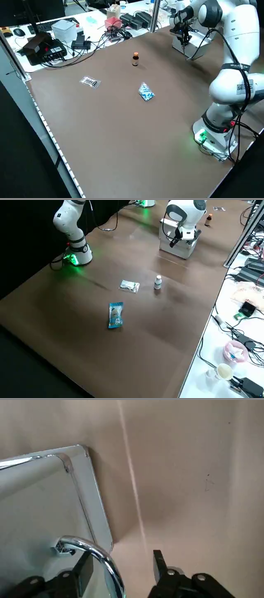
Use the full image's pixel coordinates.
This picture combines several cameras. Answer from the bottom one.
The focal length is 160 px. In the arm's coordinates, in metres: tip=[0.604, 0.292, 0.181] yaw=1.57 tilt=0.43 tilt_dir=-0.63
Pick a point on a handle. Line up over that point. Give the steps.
Handle: pixel (93, 552)
Going straight down, the gripper lands at: (152, 489)
Gap right in the image: about -0.023 m
Gap up in the image: about 0.013 m, ignoring height (the point only appears below the landing spot because of the viewpoint)
Image right, in the arm's axes = (cos(yaw), sin(yaw)) = (cos(1.57), sin(1.57)) = (0.001, 1.000)
Image up, in the arm's axes = (-sin(yaw), cos(yaw)) = (-1.000, 0.001)
Move = gap right * image right + gap up * image up = -0.023 * (0.001, 1.000) + 0.013 * (-1.000, 0.001) = (-0.013, -0.023) m
Target = tip + move = (0.604, 0.292) + (-0.013, -0.023) = (0.591, 0.269) m
Length of the move = sqrt((-0.013)^2 + (-0.023)^2) = 0.026 m
Lined up before the move (within 0.02 m)? 0.026 >= 0.02, so no
